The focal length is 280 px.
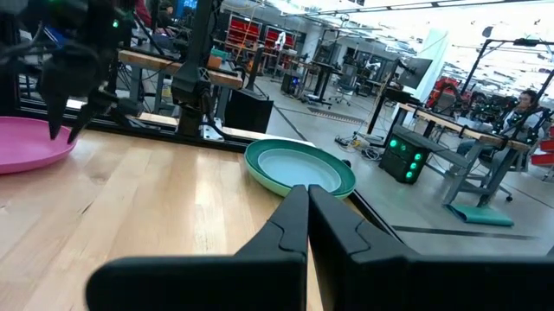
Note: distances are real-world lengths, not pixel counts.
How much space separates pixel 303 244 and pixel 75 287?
0.32 metres

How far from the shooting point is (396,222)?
2518mm

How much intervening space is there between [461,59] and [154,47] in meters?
4.85

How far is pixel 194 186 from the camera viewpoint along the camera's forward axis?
1.676 ft

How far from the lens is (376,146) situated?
428.4 centimetres

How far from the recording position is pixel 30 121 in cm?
52.5

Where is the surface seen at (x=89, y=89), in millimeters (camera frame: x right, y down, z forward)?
(-252, -88, 376)

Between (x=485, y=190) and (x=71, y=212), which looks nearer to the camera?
(x=71, y=212)

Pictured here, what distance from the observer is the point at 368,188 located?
120.75 inches

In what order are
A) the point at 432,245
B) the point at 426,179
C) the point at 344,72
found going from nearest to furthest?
the point at 432,245
the point at 426,179
the point at 344,72

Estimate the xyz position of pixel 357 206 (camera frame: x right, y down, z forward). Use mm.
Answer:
(177, 115, 610)

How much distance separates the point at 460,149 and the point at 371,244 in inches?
151.22

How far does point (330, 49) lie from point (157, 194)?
561.8cm

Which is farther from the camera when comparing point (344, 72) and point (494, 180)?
point (344, 72)

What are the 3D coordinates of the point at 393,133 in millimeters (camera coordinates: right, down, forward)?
(1537, -271, 3659)

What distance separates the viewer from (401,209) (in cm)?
280.1

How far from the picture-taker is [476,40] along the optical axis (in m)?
4.54

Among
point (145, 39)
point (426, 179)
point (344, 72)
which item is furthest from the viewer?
point (344, 72)

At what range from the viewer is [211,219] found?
0.43 m

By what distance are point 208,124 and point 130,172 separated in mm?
280

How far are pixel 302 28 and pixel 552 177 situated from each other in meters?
5.18

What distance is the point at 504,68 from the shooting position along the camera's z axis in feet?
12.27

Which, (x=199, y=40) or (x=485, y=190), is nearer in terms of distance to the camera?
(x=199, y=40)
